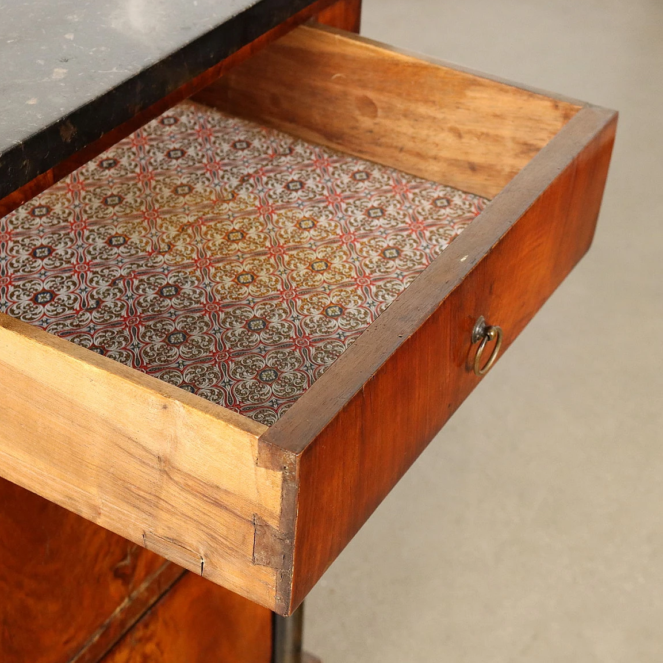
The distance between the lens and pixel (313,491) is 87.4cm.
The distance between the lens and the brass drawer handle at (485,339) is 104.9cm.
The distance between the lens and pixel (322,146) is 136.3cm.
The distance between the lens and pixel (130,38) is 105.8cm.
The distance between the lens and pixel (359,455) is 91.7cm.
